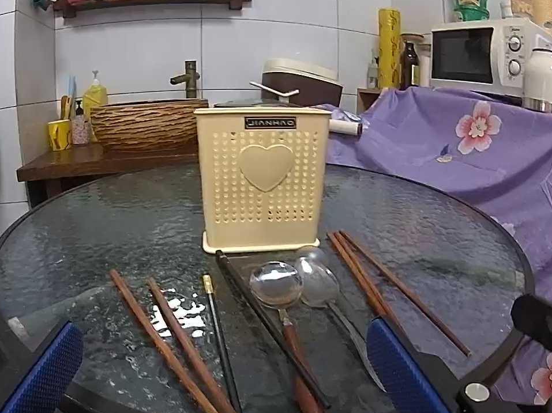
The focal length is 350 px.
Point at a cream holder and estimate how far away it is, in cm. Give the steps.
Pixel: (264, 177)
Edges: (201, 180), (323, 177)
Size in pixels = √((323 - 201)² + (180 - 177)²) = 122 px
Real size ≈ 13.0 cm
Distance from the camera = focal length · real size / size in pixels = 350 · 13.0 / 122 = 37.3 cm
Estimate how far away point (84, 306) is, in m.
0.295
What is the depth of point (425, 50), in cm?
107.4
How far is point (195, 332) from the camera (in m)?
0.267
